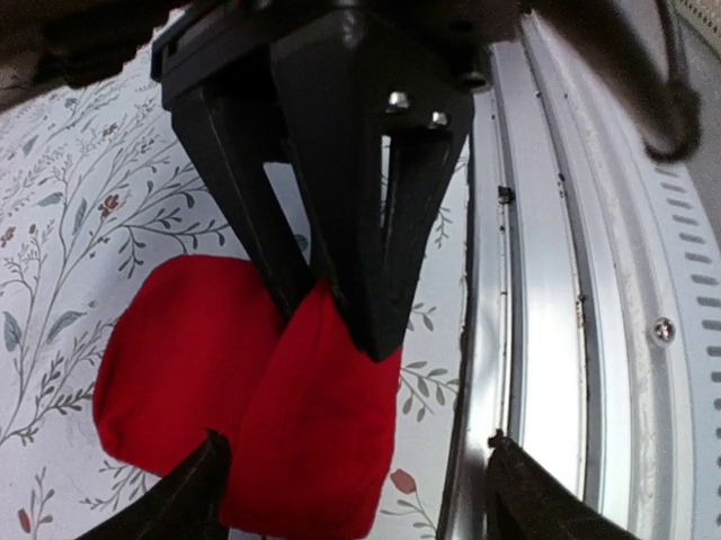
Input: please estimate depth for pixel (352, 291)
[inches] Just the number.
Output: 3.4
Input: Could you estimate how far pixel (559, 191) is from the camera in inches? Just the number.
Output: 6.1
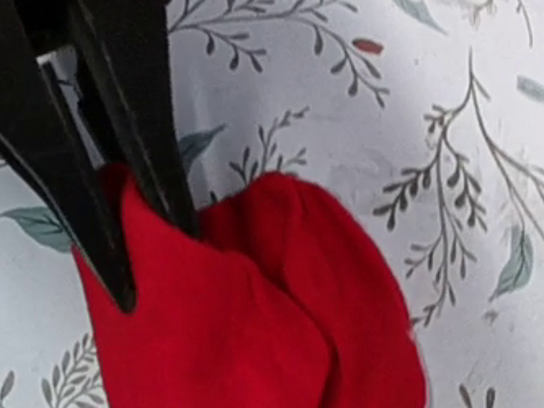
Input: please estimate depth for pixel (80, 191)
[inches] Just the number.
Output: 4.1
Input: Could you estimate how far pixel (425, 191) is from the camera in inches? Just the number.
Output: 6.5
